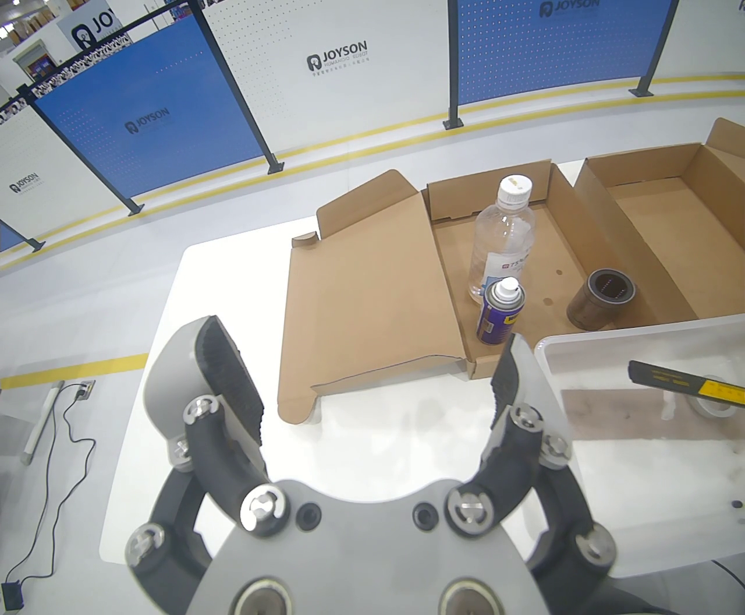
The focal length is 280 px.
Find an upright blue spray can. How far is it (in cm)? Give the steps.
Location: (500, 311)
Edges: (481, 308), (518, 314)
Apparent size = √((518 − 481)² + (314 − 308)²) = 37 px
Actual size ≈ 4.0 cm
Depth = focal length × actual size ÷ apparent size = 280 × 4.0 ÷ 37 = 30.3 cm
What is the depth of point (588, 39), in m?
1.640
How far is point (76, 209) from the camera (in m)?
2.595
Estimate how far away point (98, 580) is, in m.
1.033
